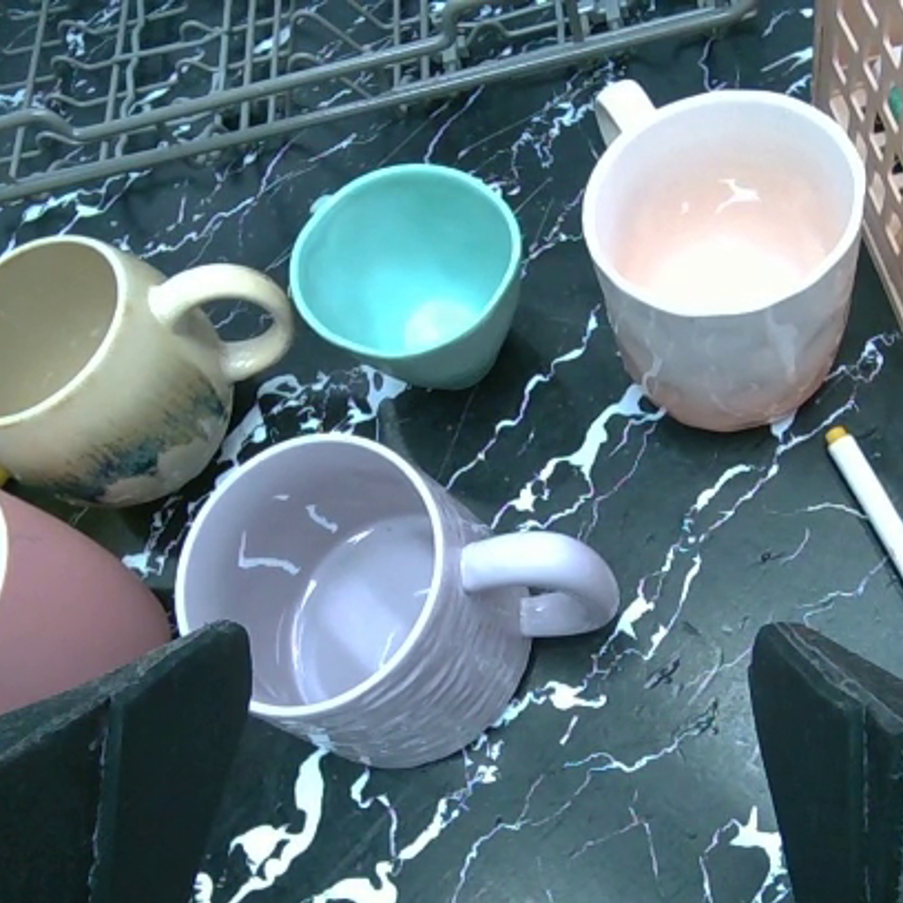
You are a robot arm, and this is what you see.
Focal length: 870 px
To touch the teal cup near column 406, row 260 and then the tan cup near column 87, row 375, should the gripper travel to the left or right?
left
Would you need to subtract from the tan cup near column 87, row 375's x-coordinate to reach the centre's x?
no
